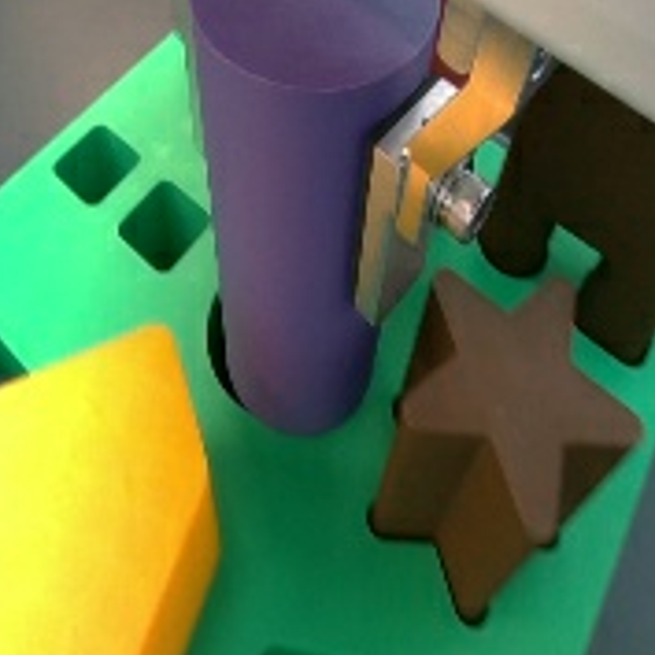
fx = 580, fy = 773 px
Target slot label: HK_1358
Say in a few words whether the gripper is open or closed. Mostly closed, against the cylinder
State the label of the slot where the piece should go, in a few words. HK_1358
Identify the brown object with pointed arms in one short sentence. It is a star-shaped block.
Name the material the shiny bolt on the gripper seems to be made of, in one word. Metal
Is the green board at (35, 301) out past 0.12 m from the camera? yes
